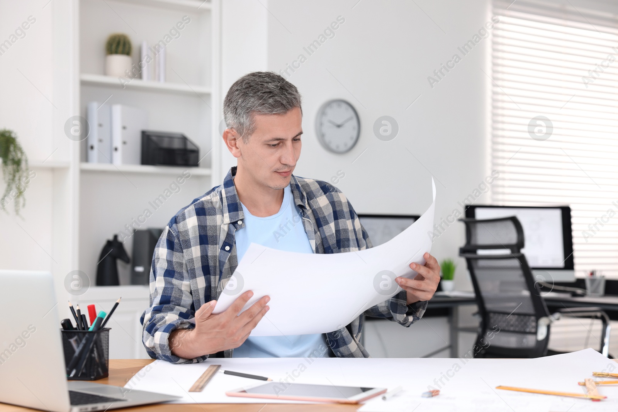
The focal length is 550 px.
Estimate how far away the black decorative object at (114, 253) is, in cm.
301.6
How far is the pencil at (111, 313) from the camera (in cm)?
110.3
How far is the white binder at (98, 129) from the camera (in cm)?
304.9
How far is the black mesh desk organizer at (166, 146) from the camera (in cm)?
314.6
